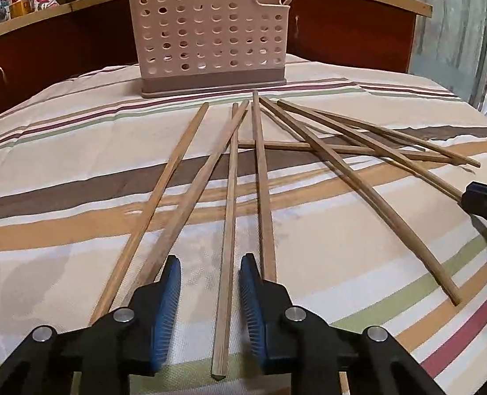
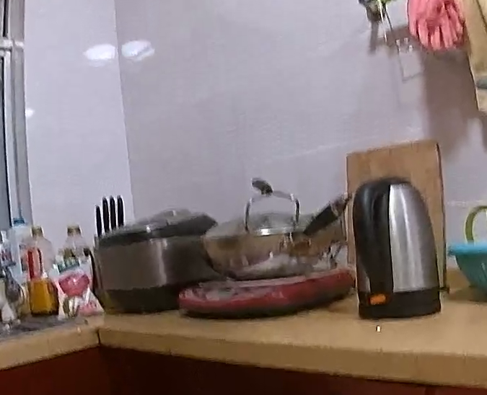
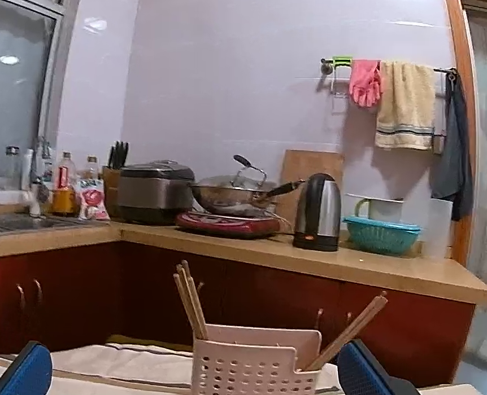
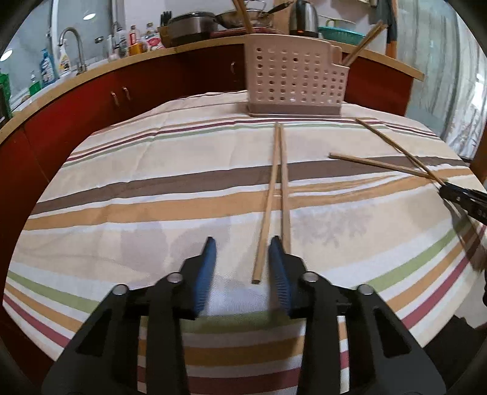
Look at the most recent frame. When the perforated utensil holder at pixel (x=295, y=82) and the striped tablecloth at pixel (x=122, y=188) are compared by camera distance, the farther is the perforated utensil holder.
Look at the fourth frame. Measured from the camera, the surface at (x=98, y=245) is 12.9 cm away.
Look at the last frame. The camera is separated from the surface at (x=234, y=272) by 11.8 cm.
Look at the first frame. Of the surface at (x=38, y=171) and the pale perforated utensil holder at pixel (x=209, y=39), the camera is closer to the surface at (x=38, y=171).
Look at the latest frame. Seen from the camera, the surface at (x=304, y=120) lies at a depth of 28.7 cm.
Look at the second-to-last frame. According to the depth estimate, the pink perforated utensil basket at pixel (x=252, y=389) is 42.0 cm from the camera.
